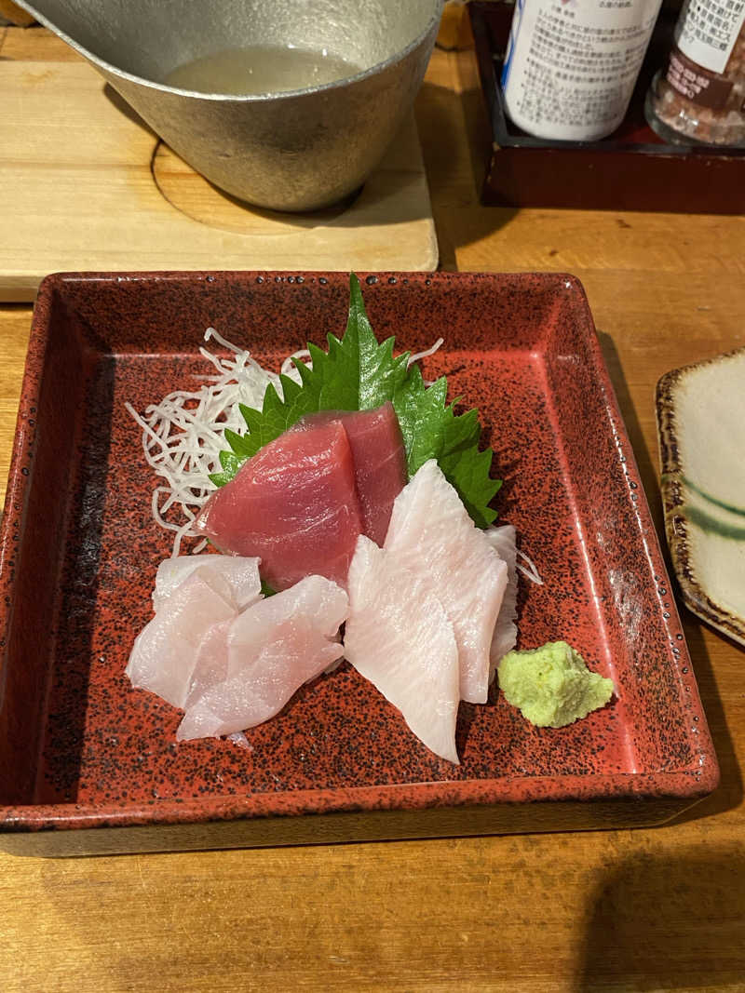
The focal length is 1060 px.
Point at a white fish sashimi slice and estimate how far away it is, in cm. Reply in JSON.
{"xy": [451, 568], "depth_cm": 27.1}
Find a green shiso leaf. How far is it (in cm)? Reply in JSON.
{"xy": [370, 389], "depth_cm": 29.6}
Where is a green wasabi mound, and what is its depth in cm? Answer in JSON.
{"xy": [552, 685], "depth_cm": 26.2}
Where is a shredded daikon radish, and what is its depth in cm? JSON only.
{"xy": [205, 429], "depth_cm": 31.1}
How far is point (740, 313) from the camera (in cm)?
37.5
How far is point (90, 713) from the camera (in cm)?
26.6
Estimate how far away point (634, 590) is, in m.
0.280
